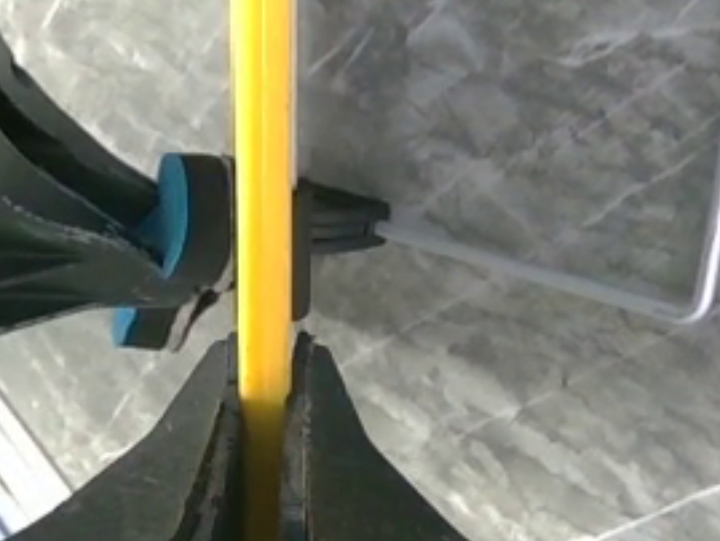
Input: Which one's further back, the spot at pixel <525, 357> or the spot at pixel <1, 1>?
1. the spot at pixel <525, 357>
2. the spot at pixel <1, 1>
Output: 2. the spot at pixel <1, 1>
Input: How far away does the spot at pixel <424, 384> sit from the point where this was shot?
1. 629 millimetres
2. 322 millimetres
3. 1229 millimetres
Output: 2. 322 millimetres
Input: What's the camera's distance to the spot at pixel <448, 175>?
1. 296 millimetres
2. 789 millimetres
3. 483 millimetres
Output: 1. 296 millimetres
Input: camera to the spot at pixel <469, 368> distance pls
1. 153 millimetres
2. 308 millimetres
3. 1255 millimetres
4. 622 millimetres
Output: 2. 308 millimetres
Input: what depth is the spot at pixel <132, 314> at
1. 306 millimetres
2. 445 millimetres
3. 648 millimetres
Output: 1. 306 millimetres
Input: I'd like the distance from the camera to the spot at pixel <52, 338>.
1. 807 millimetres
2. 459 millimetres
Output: 2. 459 millimetres
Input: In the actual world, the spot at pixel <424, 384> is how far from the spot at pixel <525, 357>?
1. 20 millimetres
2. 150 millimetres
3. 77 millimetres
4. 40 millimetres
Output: 4. 40 millimetres
